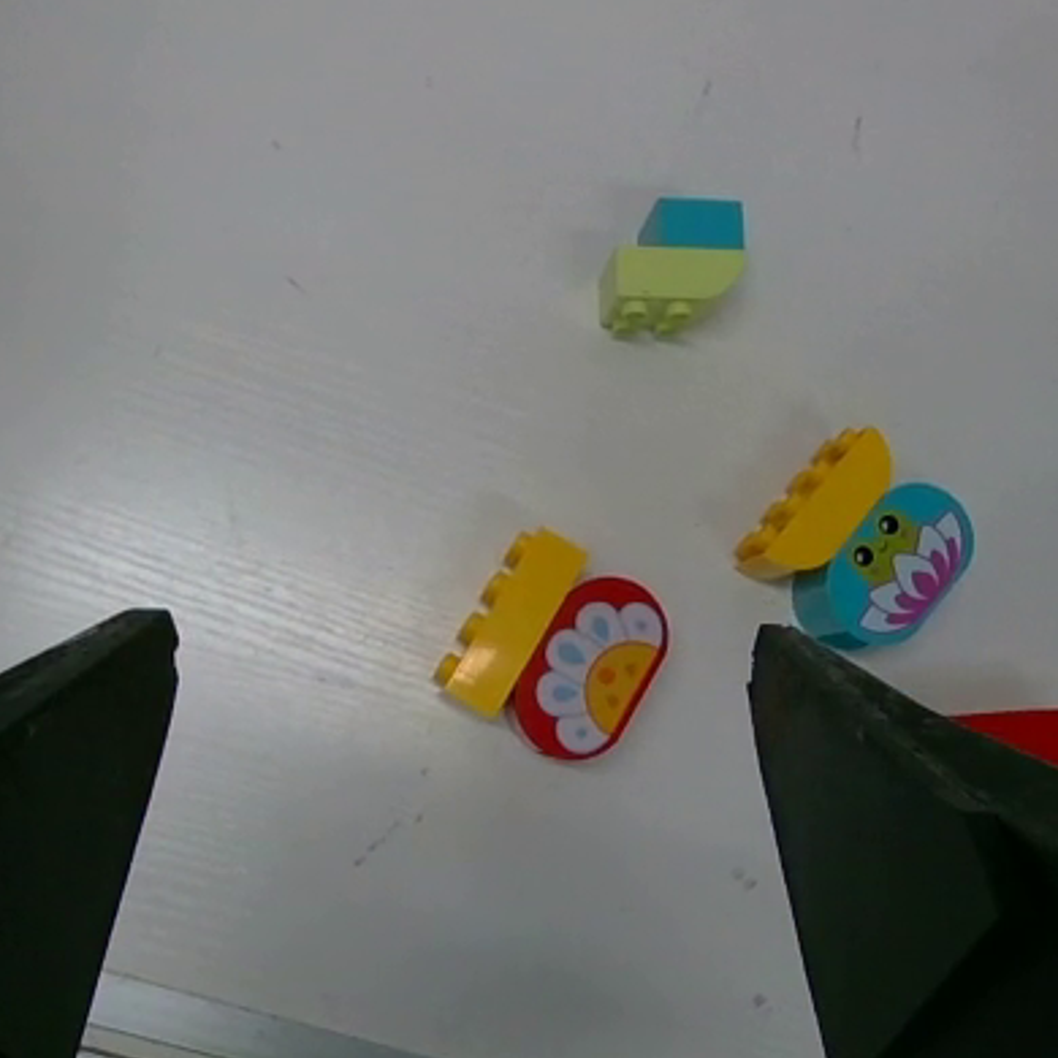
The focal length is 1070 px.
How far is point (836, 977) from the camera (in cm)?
11.0
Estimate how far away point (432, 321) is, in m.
0.397
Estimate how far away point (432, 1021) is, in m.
0.352
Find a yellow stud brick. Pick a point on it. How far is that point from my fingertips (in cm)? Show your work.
Where the fingertips would meet: at (455, 644), depth ≈ 14.9 cm
Yellow stud brick: at (519, 598), depth ≈ 35.0 cm
Ahead = object depth - fingertip depth = 35.0 - 14.9 = 20.1 cm
Right of the fingertips ≈ 1.3 cm
Down from the fingertips ≈ 0.7 cm
Distance = sqrt(ahead^2 + right^2 + down^2) = sqrt(20.1^2 + 1.3^2 + 0.7^2) = 20.2 cm
